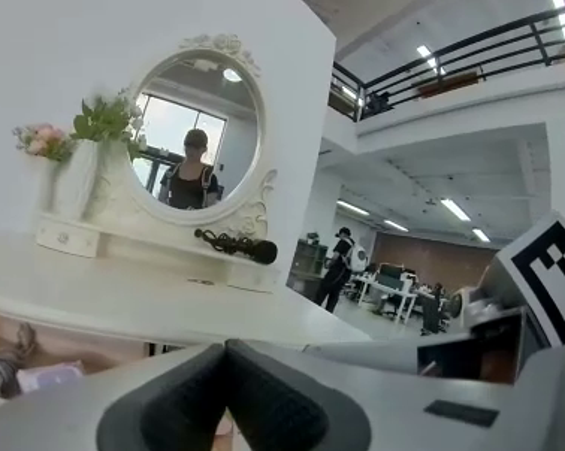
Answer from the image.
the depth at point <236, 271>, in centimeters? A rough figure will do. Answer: 64 centimeters
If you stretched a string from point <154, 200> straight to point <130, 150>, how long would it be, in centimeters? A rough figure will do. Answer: 18 centimeters
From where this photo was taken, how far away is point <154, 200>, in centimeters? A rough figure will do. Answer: 60 centimeters
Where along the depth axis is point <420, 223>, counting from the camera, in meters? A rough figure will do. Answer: 5.73 meters
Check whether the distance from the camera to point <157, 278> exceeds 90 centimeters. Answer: no
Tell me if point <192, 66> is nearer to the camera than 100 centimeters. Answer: yes
